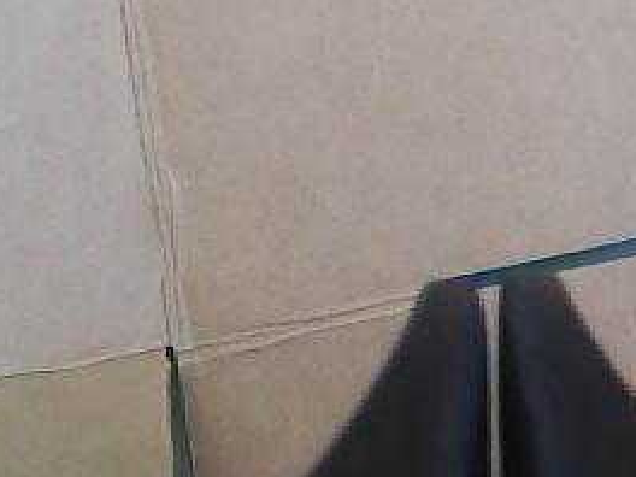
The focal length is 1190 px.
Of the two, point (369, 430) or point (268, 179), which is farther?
point (268, 179)

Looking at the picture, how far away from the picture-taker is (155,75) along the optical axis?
0.946 ft

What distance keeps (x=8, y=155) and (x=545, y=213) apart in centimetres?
12.7

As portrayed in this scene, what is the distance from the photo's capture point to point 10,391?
28.7 centimetres

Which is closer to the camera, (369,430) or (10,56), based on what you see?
(369,430)

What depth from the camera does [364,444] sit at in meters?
0.089

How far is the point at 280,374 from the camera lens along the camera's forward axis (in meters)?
0.280

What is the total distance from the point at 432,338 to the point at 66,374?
196 millimetres

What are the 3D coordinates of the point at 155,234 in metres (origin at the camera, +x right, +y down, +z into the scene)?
(-0.037, -0.001, 0.287)

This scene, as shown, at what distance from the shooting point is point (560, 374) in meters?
0.096

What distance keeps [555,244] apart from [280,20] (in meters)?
0.083

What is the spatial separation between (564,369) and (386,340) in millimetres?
179

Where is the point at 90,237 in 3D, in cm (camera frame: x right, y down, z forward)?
(-5.2, -0.1, 29.0)

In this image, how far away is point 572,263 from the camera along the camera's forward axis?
0.877ft

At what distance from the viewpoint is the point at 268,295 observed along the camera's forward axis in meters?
0.281

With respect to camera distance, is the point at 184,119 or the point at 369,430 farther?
the point at 184,119

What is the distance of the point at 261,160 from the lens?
0.282 meters

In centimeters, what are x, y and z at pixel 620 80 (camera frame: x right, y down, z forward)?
(6.9, -3.5, 26.5)

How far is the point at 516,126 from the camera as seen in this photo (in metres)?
0.270

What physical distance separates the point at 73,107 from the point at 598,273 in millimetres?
129

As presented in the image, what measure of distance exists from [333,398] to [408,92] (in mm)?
71
